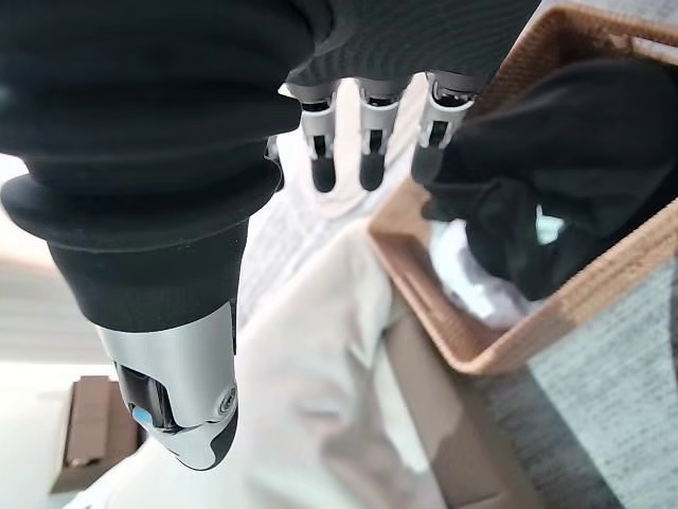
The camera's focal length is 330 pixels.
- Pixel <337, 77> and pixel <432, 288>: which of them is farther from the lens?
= pixel <432, 288>
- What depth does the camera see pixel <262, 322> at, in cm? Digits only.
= 50.1
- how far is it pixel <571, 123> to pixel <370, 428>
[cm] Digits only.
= 38.6
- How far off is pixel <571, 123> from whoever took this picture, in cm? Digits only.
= 32.9
